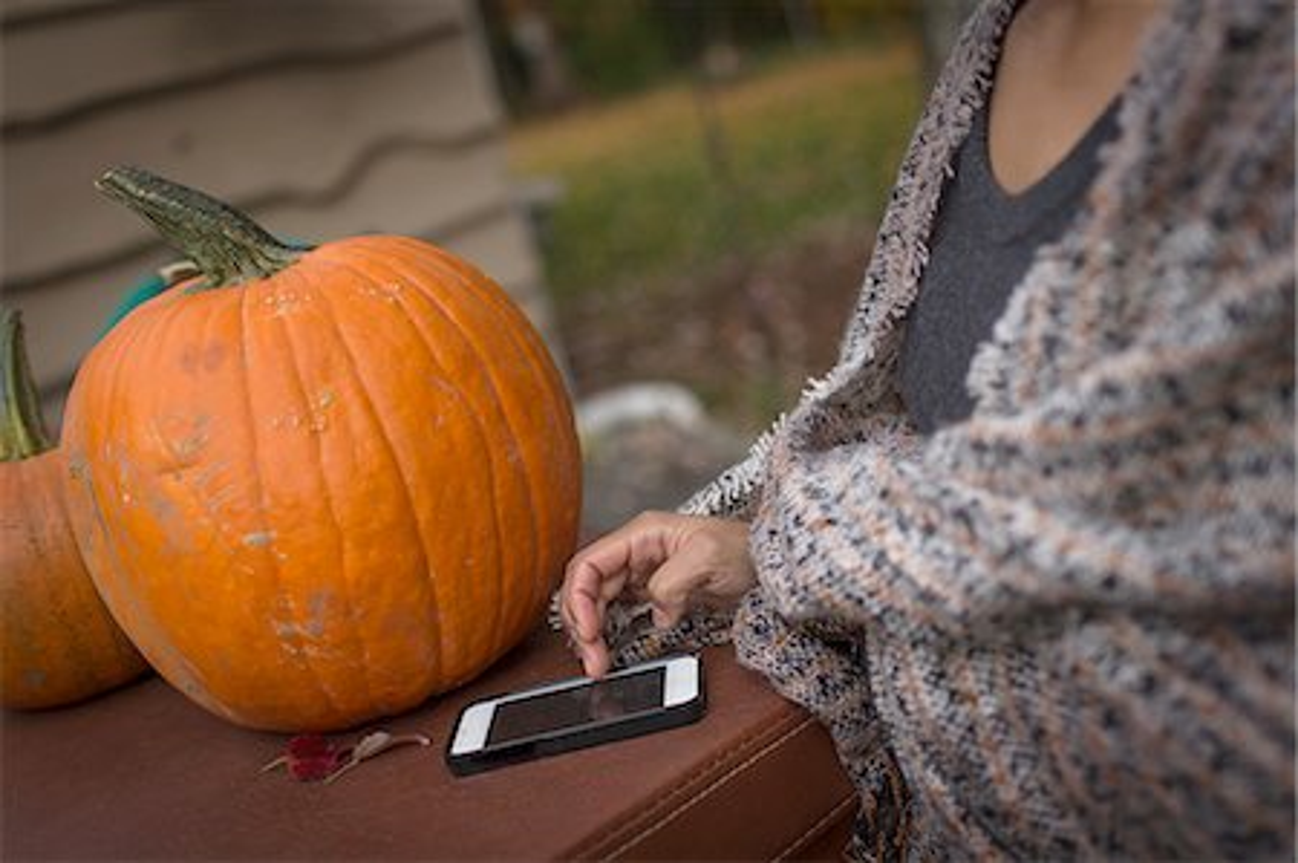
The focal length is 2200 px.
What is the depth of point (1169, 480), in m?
0.85
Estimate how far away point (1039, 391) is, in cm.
88.1
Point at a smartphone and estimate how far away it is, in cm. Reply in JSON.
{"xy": [575, 714], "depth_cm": 99.4}
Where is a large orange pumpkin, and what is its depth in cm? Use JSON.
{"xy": [318, 469], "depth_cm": 99.0}
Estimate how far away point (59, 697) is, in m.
1.15
